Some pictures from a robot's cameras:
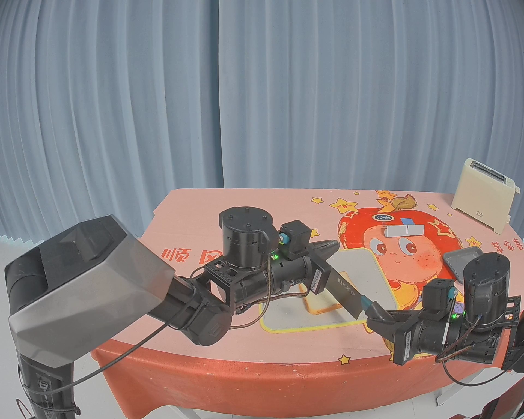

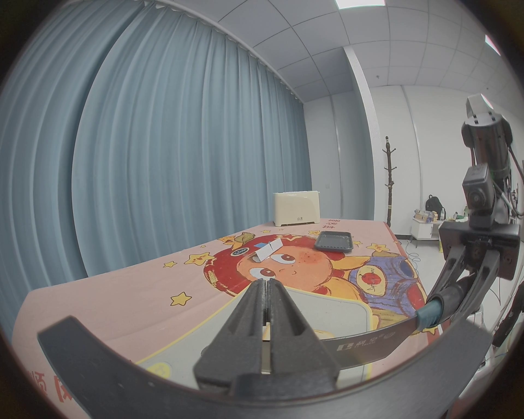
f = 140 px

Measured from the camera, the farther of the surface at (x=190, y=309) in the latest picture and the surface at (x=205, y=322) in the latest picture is the surface at (x=190, y=309) in the latest picture.
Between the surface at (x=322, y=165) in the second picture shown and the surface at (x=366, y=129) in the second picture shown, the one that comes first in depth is the surface at (x=366, y=129) in the second picture shown.
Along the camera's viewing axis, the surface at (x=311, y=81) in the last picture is 1.91 m out.
